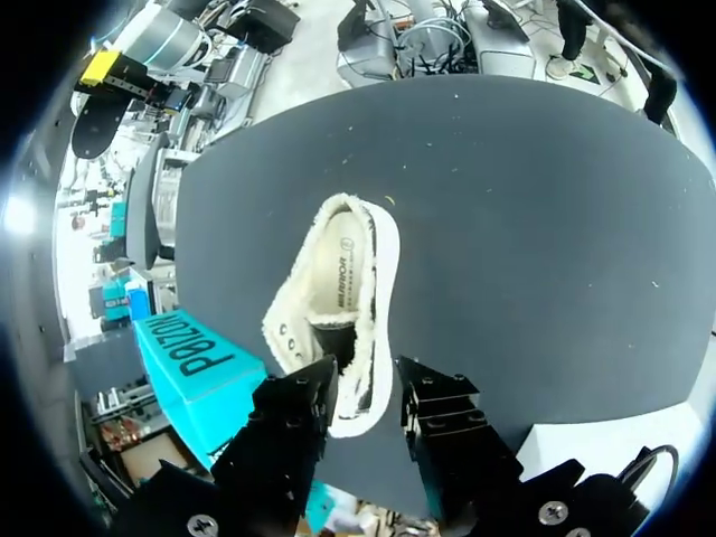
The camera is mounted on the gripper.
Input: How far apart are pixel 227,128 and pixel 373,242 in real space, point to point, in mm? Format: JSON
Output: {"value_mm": 1947}
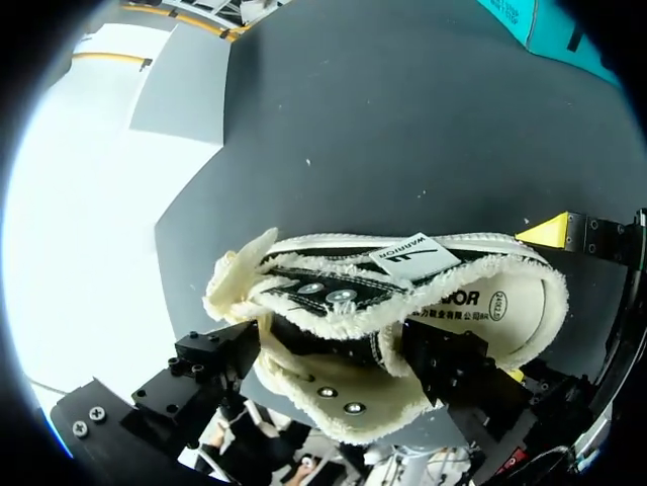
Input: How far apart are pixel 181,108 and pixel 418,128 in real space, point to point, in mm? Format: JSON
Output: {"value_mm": 273}
